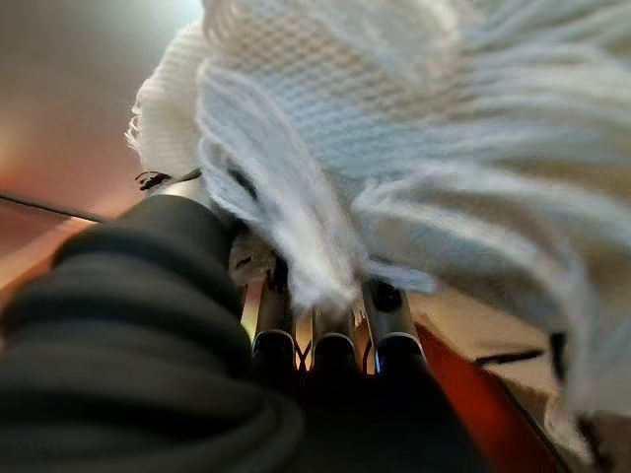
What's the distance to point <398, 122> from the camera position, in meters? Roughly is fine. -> 0.08 m
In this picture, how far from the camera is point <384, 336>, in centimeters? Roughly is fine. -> 9 cm
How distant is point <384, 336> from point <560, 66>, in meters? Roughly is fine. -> 0.08 m
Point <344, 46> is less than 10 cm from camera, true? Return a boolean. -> true
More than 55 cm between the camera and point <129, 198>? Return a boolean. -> true
